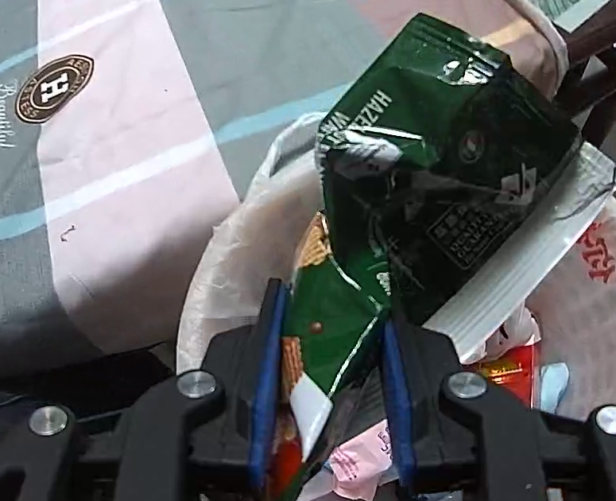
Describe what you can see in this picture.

Black gripper fingers with blue inner faces are around a crumpled green snack wrapper over a bin lined with a pale plastic bag, beside a grey, pink and blue patterned fabric.

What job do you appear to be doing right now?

I seem to be putting a green wrapper into a lined bin, or taking it out.

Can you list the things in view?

Gripper fingers, green wrapper, lined bin, patterned fabric, other bits of packaging

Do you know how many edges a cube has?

A cube has twelve edges.

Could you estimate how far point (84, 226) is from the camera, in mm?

293 millimetres

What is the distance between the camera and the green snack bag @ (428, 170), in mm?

104 millimetres

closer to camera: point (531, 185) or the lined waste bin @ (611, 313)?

point (531, 185)

